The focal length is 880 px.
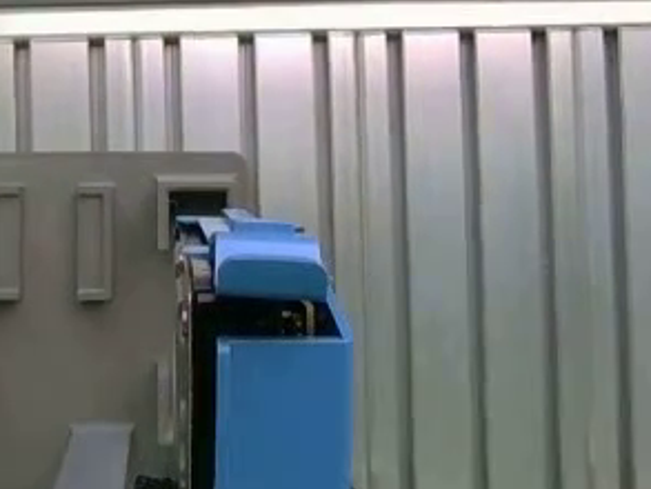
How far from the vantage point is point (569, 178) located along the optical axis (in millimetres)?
495

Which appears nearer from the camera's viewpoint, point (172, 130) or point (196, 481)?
point (196, 481)

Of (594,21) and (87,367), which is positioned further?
(594,21)

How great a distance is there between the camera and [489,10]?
0.478 m

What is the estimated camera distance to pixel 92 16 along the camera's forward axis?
0.441m

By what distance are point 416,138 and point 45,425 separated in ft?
0.805

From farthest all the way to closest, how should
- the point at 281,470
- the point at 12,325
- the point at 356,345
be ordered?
the point at 356,345 → the point at 12,325 → the point at 281,470

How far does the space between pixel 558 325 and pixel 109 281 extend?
241 millimetres

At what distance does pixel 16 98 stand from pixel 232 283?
357 mm

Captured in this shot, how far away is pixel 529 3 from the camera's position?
0.482m

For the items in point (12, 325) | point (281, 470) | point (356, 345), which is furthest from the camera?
point (356, 345)

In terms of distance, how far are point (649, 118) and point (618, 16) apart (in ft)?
0.190

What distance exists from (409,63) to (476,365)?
165mm

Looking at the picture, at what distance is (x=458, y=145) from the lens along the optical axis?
48.3 centimetres

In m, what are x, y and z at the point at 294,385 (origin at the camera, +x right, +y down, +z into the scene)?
(-0.005, 0.019, 0.122)

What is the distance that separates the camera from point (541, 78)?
19.28 inches

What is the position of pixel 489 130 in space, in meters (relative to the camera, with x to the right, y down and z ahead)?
(0.087, -0.062, 0.485)

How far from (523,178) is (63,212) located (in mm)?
245

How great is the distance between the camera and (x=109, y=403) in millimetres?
453

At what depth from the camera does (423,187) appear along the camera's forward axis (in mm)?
481

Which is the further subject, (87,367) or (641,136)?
(641,136)

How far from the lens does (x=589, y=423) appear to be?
0.508 m

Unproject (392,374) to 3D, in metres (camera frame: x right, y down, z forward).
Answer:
(0.034, 0.068, 0.488)
